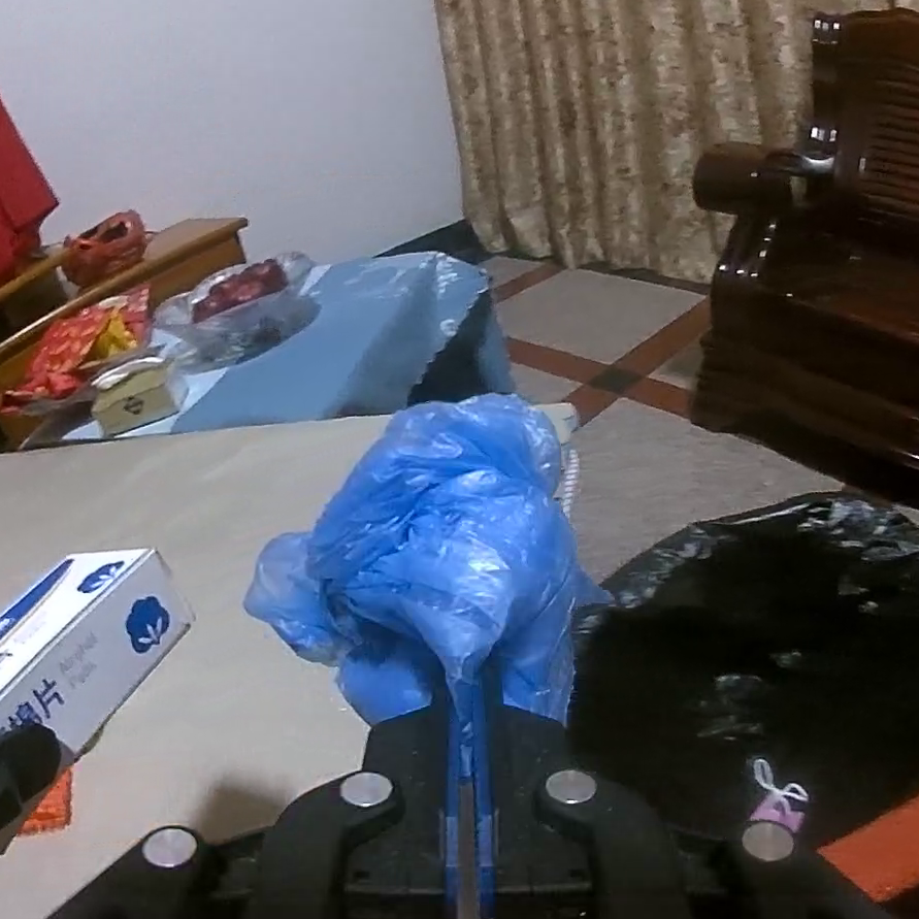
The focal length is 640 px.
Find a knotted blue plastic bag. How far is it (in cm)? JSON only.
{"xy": [441, 559], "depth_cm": 12.0}
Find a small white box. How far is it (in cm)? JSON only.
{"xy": [63, 656], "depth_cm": 14.1}
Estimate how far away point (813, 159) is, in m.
1.265
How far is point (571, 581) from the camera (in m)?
0.130
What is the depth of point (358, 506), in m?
0.132
